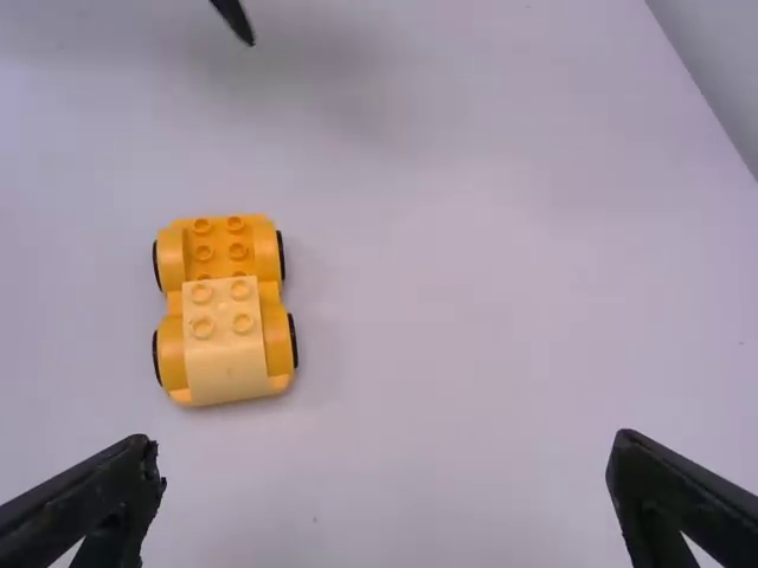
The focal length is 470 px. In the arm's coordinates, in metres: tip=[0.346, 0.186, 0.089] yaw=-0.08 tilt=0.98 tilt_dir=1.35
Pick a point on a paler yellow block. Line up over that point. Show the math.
Paler yellow block: at (222, 356)
Going straight down, the gripper lands at: (328, 509)
Offset right in the image ≈ -0.049 m
Offset up in the image ≈ 0.053 m
Image right, in the arm's axes = (cos(yaw), sin(yaw)) = (cos(-0.08), sin(-0.08)) = (0.997, -0.080)
Image up, in the arm's axes = (-sin(yaw), cos(yaw)) = (0.080, 0.997)
Move = offset right × image right + offset up × image up = -0.049 × (0.997, -0.080) + 0.053 × (0.080, 0.997) = (-0.045, 0.057) m
Target = tip + move = (0.346, 0.186) + (-0.045, 0.057) = (0.301, 0.243) m
Distance to move = √((-0.045)² + 0.057²) = 0.073 m
Lined up before moving (within 0.02 m)? 0.073 ≥ 0.02, so no
